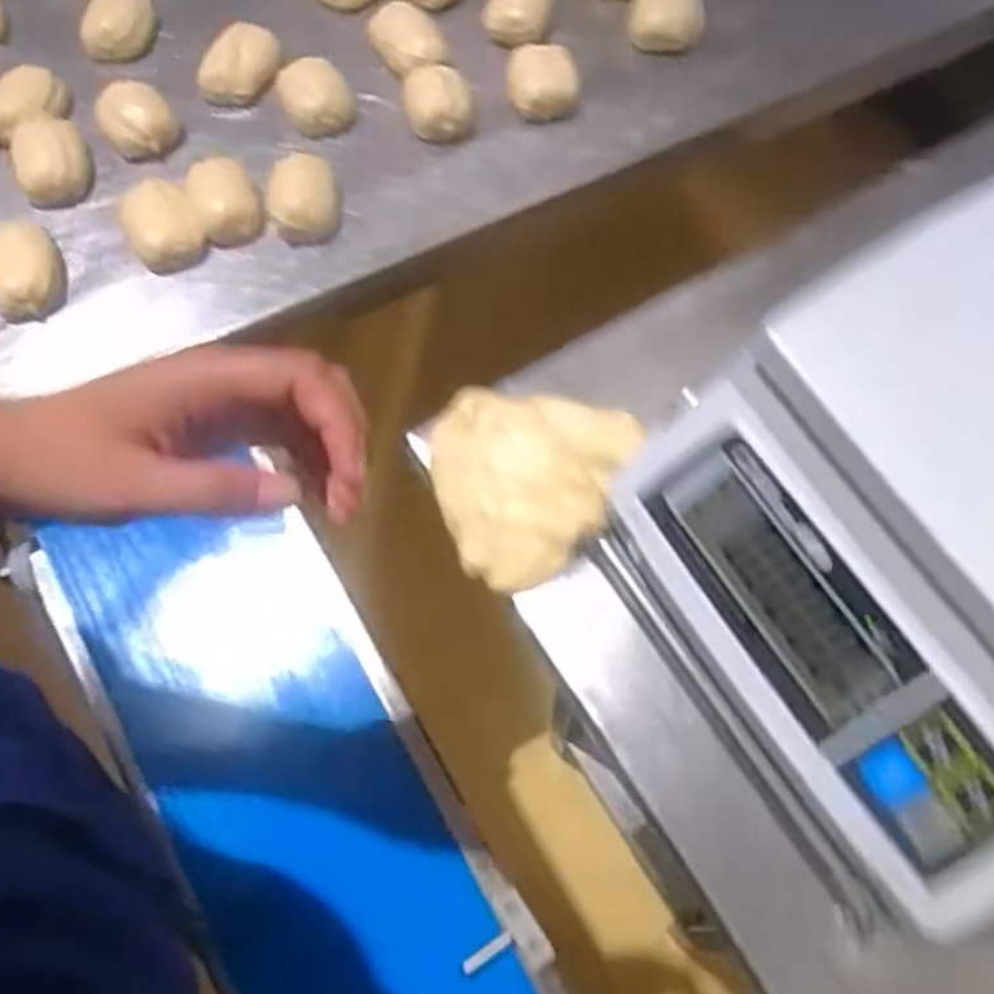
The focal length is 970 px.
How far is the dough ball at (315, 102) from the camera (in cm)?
69.8
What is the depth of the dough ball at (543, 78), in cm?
71.1
